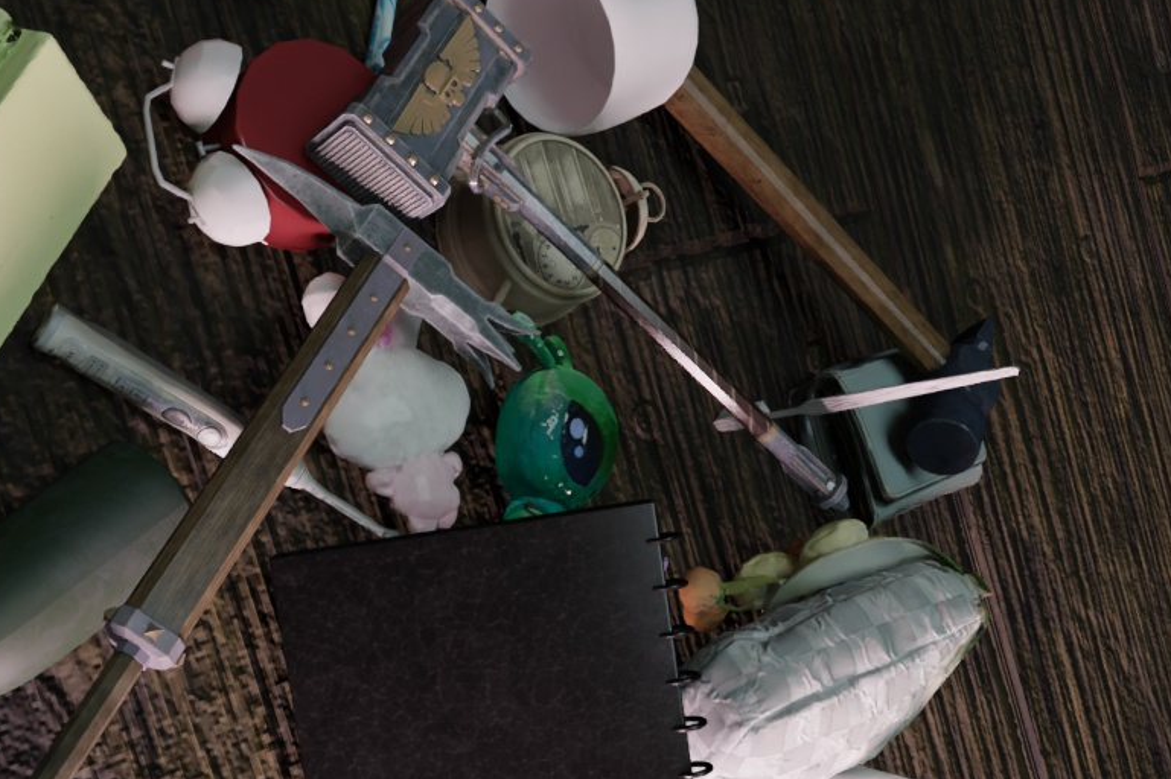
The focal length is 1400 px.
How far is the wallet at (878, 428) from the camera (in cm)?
84.2
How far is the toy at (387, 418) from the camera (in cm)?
63.3
